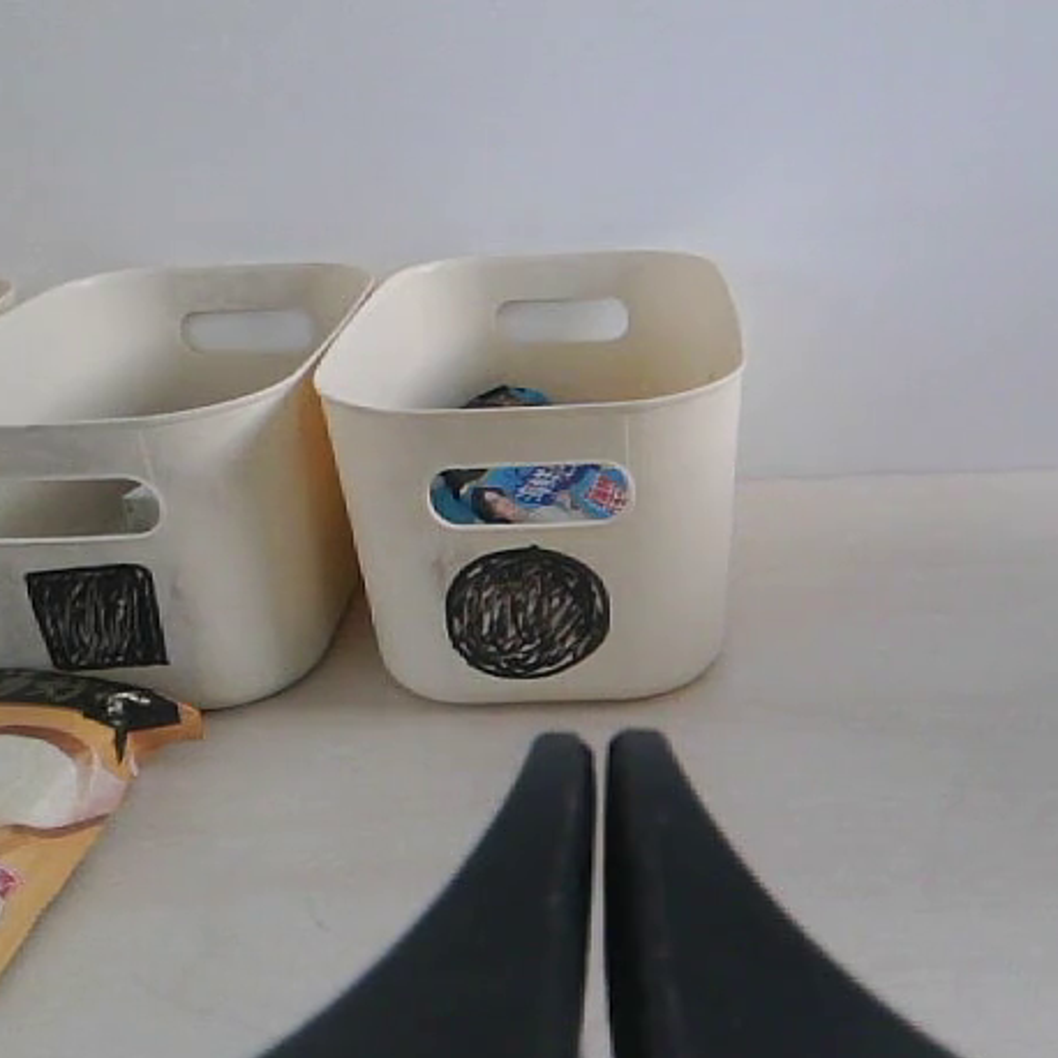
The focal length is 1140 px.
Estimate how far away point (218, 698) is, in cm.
50.6
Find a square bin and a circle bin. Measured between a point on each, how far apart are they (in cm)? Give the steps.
Square bin: pixel (227, 601), depth ≈ 48.5 cm
Circle bin: pixel (641, 578), depth ≈ 47.2 cm
Difference in the image plane ≈ 17.6 cm
Depth difference = 48.5 - 47.2 = 1.3 cm
Straight-line distance = √(difference in the image plane² + depth difference²) = √(17.6² + 1.3²) = 17.6 cm
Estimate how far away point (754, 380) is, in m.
0.678
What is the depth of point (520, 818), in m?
0.095
